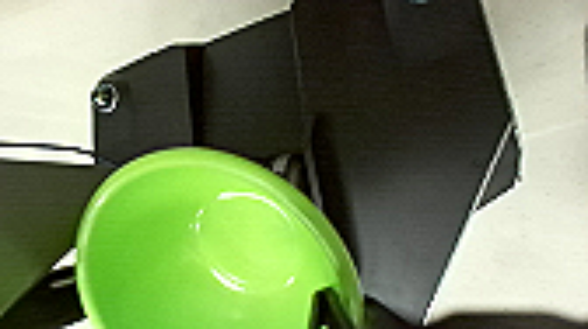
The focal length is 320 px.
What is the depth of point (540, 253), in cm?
58.0
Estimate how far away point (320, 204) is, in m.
0.366
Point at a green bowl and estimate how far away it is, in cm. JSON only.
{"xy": [211, 250], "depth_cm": 17.8}
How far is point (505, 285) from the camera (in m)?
0.597
